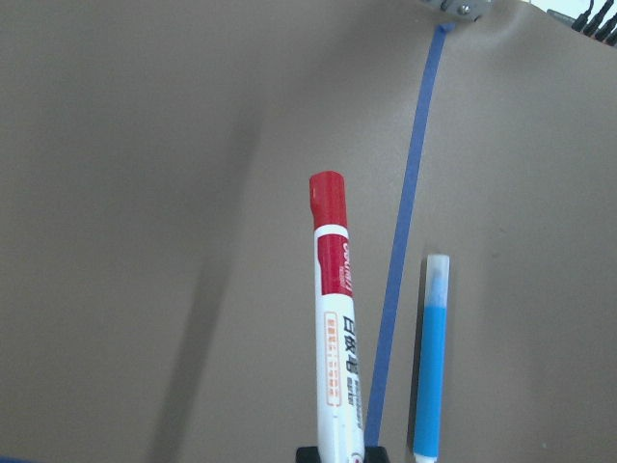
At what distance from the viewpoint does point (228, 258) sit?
291 mm

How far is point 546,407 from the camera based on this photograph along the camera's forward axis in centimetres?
31.7

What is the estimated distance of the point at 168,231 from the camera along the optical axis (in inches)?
11.26

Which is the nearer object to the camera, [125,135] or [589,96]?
[125,135]

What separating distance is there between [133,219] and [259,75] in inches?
5.28

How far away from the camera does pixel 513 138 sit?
1.168ft

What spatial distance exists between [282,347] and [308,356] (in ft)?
0.057

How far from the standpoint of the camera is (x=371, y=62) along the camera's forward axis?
0.342 metres

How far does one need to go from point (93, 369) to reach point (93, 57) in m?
0.201

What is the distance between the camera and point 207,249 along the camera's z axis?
0.289 m

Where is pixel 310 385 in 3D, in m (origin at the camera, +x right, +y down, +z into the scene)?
(0.001, 0.097, 0.285)

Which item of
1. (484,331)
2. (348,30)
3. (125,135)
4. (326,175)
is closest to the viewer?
(326,175)

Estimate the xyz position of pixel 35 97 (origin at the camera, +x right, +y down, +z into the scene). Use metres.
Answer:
(-0.174, -0.086, 0.284)

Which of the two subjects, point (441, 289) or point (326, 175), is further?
point (441, 289)

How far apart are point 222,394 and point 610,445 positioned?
0.924 ft

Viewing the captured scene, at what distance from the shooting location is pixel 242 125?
0.311m

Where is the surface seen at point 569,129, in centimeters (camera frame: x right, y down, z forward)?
(21.6, -8.6, 36.9)

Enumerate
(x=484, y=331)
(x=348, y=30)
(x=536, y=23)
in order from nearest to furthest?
(x=484, y=331) → (x=348, y=30) → (x=536, y=23)

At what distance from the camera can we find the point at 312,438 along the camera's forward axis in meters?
0.279

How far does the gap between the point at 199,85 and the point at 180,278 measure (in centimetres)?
13.4

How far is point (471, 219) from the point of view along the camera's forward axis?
1.095 ft

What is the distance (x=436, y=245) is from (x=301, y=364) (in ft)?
0.419

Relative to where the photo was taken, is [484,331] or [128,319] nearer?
[128,319]
